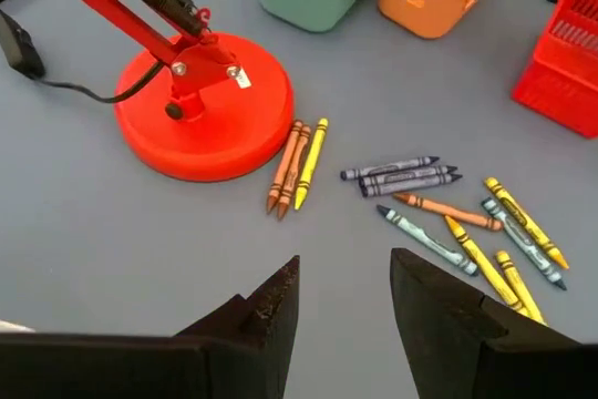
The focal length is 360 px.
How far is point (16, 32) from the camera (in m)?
0.300
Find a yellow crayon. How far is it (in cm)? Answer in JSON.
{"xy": [493, 184], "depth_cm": 30.8}
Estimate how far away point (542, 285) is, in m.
0.278
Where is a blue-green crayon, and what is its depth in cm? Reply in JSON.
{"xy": [453, 256], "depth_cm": 27.5}
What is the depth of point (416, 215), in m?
0.294
